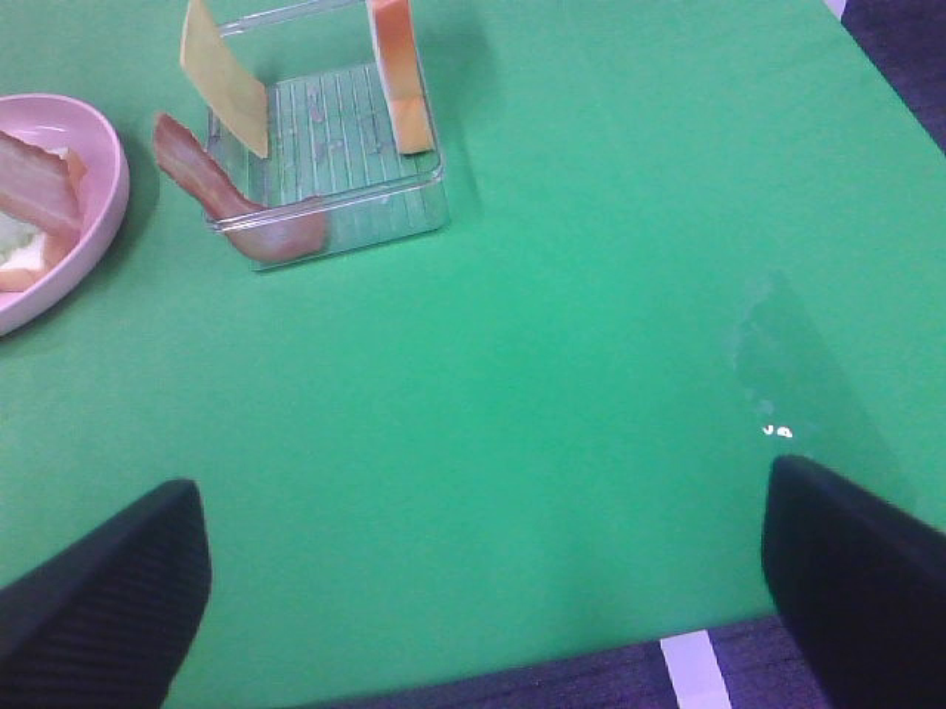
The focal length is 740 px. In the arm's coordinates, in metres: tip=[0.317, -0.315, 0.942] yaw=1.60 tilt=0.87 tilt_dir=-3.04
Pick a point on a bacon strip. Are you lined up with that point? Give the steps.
Bacon strip: at (37, 195)
Spot straight below the gripper: (504, 650)
Gap right in the picture: about -0.274 m
Gap up in the picture: about 0.259 m
Picture right, in the arm's axes = (cos(yaw), sin(yaw)) = (cos(1.60), sin(1.60)) = (-0.029, 1.000)
Picture up, in the arm's axes = (-sin(yaw), cos(yaw)) = (-1.000, -0.029)
Move = gap right * picture right + gap up * picture up = -0.274 * (-0.029, 1.000) + 0.259 * (-1.000, -0.029) = (-0.251, -0.282) m
Target = tip + move = (0.317, -0.315) + (-0.251, -0.282) = (0.066, -0.597) m
Length of the move = sqrt((-0.251)^2 + (-0.282)^2) = 0.378 m
Lined up (within 0.02 m)? 0.378 >= 0.02, so no
